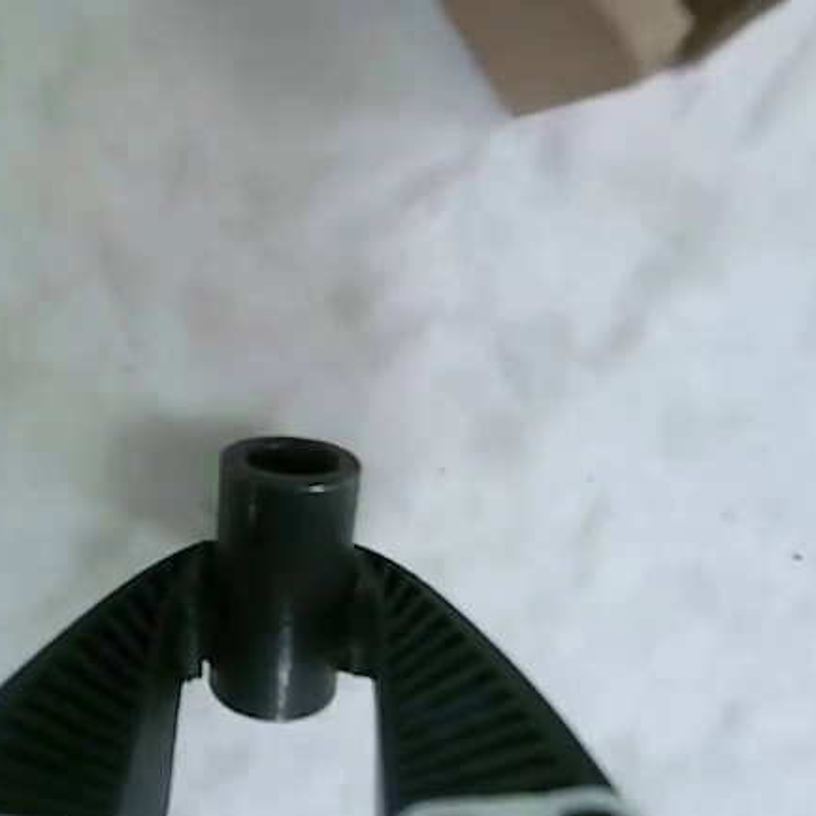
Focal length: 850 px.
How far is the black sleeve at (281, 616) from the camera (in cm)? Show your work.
Real span ≈ 3.9 cm
Endpoints: (274, 721), (294, 437)
Span in pixels = √((294 - 274)² + (721 - 437)²) = 285 px
Depth = focal length · real span / span in pixels = 850 · 3.9 / 285 = 11.6 cm
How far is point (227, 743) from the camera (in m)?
0.141
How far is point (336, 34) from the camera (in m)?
0.111
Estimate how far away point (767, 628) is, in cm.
14.0
